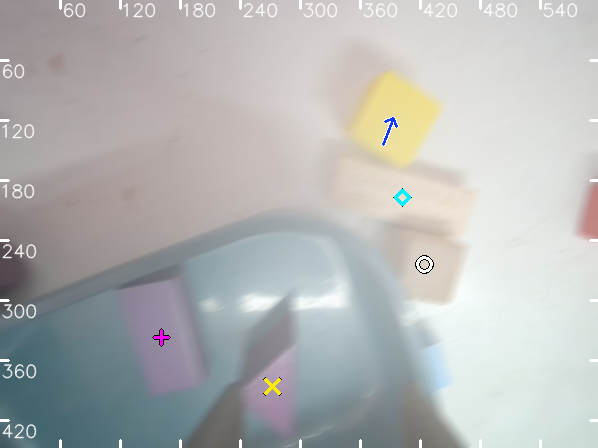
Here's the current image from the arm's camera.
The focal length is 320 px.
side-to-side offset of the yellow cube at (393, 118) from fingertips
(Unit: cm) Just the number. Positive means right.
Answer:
3.1
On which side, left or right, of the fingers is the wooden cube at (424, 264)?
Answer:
right
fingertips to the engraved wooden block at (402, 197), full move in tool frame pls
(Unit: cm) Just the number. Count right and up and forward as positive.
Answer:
4.2, 2.3, 8.9
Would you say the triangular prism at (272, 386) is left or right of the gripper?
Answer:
left
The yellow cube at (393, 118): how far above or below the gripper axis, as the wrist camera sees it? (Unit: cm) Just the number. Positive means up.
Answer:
6.2
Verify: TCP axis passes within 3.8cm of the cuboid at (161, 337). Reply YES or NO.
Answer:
NO
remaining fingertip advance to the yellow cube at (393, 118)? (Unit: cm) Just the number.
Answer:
8.1
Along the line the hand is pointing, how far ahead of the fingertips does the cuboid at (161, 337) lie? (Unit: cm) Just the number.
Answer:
6.3
